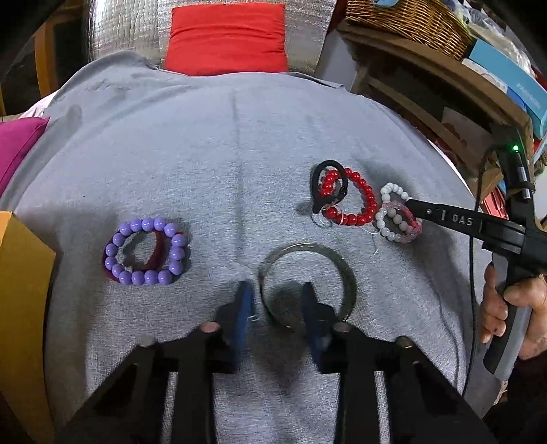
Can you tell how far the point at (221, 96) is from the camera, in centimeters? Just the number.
28.6
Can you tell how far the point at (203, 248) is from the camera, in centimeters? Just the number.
13.4
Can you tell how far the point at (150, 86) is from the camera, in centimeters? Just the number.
28.9
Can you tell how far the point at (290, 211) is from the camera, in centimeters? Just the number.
16.1
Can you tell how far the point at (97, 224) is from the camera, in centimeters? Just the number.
13.2
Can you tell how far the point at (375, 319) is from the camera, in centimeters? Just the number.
12.2
